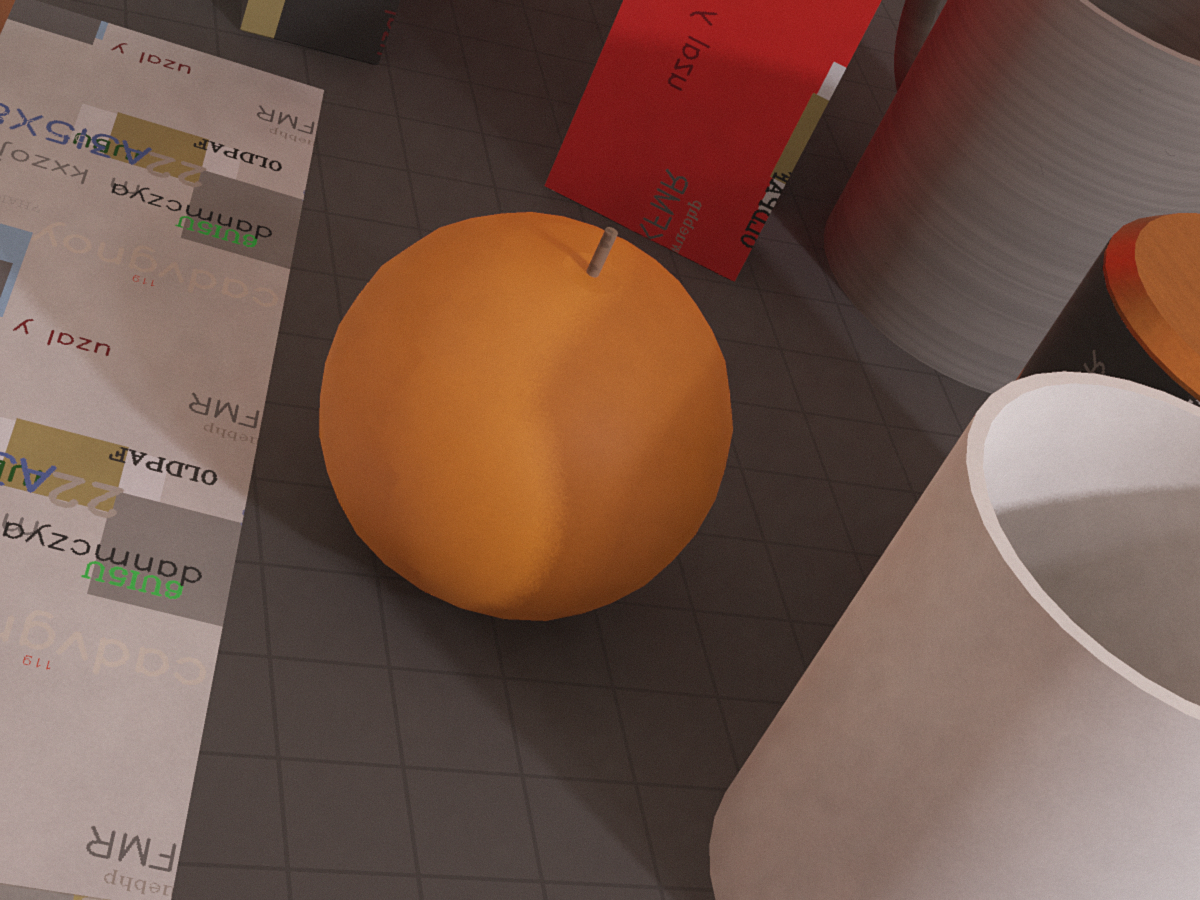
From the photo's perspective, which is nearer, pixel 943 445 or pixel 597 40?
pixel 943 445

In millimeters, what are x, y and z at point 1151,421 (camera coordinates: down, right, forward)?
(-5, 99, 355)

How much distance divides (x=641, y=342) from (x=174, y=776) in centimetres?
11.5

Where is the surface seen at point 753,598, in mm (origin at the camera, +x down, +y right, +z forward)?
(33, 34, 439)

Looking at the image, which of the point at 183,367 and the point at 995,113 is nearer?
the point at 183,367

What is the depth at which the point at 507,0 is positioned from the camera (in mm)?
593

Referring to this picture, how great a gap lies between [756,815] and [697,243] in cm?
20.1

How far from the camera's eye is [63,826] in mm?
334

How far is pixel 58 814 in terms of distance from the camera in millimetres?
336

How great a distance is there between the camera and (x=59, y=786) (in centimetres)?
34.0

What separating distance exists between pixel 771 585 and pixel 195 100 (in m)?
0.19

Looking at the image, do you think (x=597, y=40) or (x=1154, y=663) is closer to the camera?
(x=1154, y=663)

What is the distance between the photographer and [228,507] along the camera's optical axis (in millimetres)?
401

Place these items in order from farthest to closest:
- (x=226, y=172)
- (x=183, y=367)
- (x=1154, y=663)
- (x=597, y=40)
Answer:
(x=597, y=40)
(x=226, y=172)
(x=183, y=367)
(x=1154, y=663)

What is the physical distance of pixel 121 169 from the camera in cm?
46.8

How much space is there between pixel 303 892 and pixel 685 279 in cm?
22.8

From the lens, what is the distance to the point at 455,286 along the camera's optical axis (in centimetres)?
36.5

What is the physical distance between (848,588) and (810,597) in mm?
12

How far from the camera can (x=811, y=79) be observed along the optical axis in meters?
0.49

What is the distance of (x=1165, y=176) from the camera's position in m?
0.49

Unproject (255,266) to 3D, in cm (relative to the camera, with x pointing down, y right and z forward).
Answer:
(-4.3, -8.0, 46.0)

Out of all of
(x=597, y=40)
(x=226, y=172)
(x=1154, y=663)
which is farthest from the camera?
(x=597, y=40)

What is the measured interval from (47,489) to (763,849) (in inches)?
6.11
